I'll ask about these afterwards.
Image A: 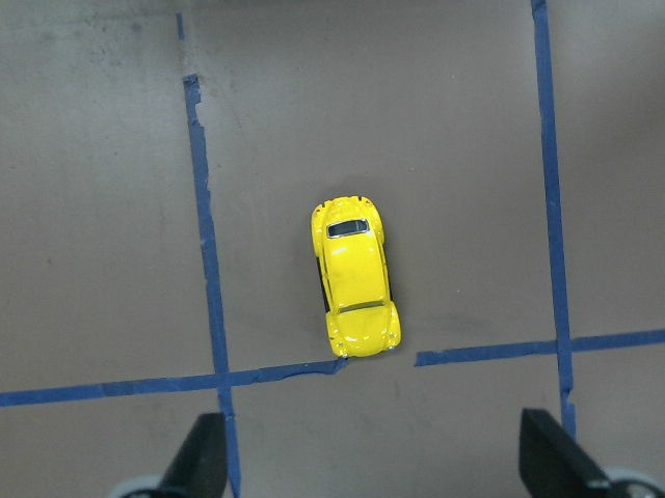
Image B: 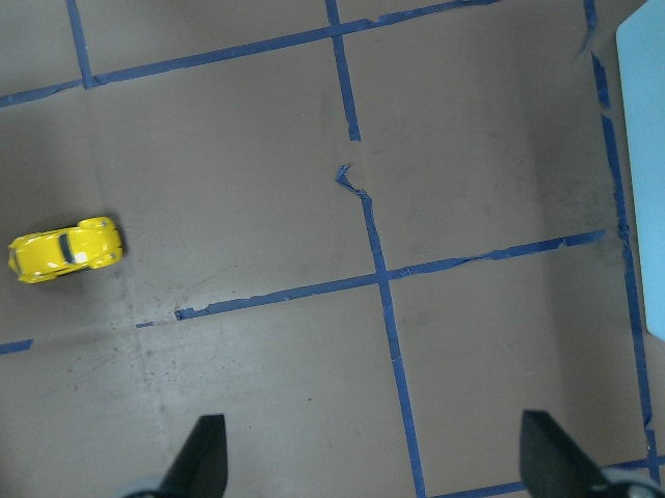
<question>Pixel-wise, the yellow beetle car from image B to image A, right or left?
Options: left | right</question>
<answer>right</answer>
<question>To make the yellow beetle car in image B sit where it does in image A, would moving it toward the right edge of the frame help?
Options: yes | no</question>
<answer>yes</answer>
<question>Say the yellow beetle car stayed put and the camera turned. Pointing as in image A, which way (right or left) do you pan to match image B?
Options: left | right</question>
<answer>right</answer>
